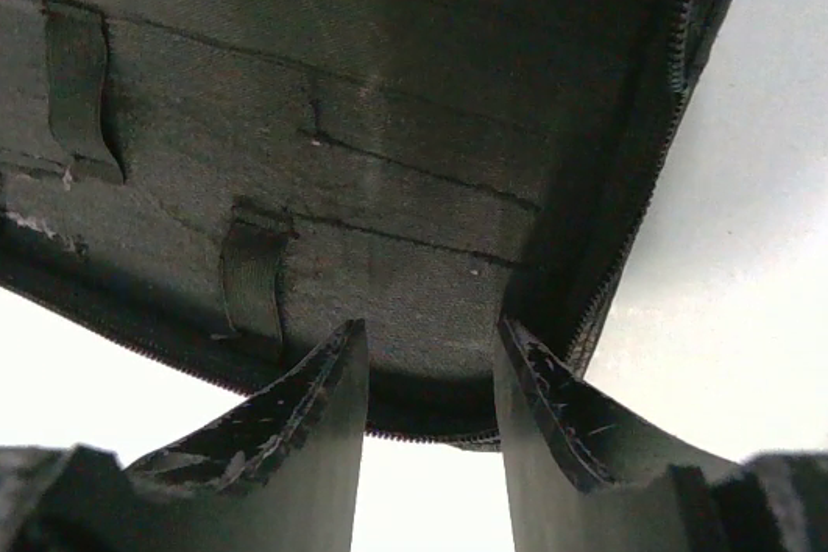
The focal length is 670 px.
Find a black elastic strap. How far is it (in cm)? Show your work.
Position in the image: (77, 42)
Opposite edges: (67, 4), (90, 177)
Size in the image = √((90 − 67)² + (177 − 4)²) = 175 px
Real size ≈ 4.1 cm
Distance = focal length × real size / size in the image = 670 × 4.1 / 175 = 15.7 cm
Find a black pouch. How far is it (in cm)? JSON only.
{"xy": [256, 109], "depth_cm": 14.3}
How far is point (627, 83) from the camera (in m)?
0.116
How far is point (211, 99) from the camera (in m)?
0.146
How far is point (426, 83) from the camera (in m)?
0.127
